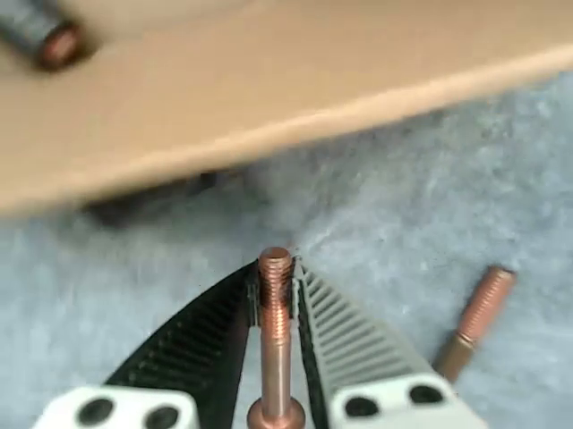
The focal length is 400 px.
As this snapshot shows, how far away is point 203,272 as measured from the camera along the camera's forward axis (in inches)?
5.60

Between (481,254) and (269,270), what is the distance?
7.0cm

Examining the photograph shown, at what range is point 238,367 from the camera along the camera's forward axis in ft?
0.341

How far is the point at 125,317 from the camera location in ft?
0.505

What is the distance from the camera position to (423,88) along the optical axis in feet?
0.218

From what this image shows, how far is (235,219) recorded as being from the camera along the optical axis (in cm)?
13.2

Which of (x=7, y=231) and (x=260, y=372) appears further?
(x=260, y=372)

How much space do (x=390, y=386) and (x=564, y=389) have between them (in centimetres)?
12.7

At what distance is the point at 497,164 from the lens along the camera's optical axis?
0.118 m

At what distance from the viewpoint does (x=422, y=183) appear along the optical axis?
0.122 m

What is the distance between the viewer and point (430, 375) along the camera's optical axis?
79 millimetres

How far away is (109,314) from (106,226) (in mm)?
39

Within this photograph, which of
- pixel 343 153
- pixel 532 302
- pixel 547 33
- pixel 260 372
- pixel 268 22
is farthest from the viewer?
pixel 260 372

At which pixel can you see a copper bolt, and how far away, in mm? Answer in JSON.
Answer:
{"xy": [277, 330], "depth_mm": 123}

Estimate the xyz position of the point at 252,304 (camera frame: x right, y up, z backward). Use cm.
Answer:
(-1.0, -2.6, -11.9)

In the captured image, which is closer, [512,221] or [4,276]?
[512,221]

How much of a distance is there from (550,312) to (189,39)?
0.146m

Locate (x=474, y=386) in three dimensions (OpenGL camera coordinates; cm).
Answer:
(7.5, -6.8, -16.0)
